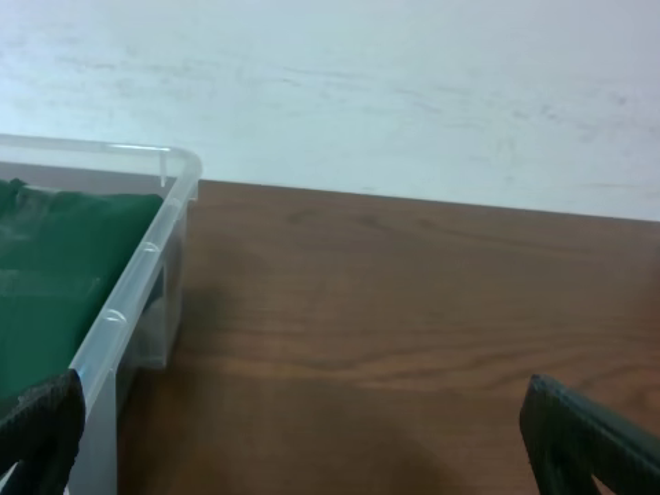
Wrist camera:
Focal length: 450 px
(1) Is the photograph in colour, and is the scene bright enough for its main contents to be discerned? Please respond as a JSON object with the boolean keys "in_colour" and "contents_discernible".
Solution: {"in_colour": true, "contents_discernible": true}
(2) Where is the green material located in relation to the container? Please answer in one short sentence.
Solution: The green material is inside the clear plastic container.
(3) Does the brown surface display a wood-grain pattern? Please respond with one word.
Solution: Yes
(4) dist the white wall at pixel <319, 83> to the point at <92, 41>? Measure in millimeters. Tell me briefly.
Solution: ~270 mm
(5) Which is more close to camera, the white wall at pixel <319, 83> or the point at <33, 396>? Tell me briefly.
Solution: Going with the point at <33, 396>.
